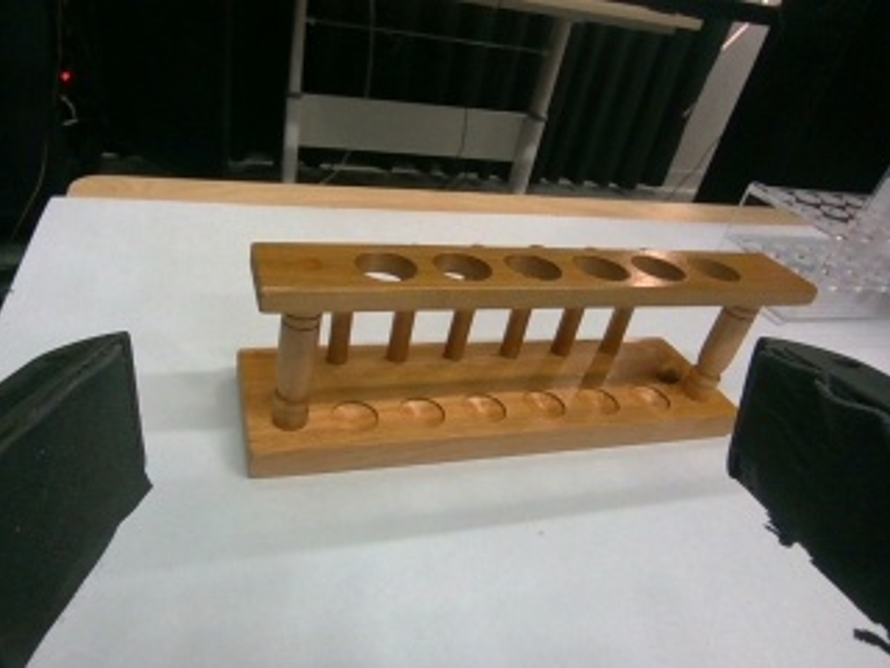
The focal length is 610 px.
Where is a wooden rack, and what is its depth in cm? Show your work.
Position in the image: (404, 402)
Edge pixels: (240, 358), (727, 366)
Size in pixels = sqrt((727 - 240)^2 + (366 - 358)^2) = 487 px
Real size ≈ 23.2 cm
Distance from the camera = focal length * real size / size in pixels = 610 * 23.2 / 487 = 29.1 cm
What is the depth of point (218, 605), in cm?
19.2
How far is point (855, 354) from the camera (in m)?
0.399
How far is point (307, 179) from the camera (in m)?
2.149
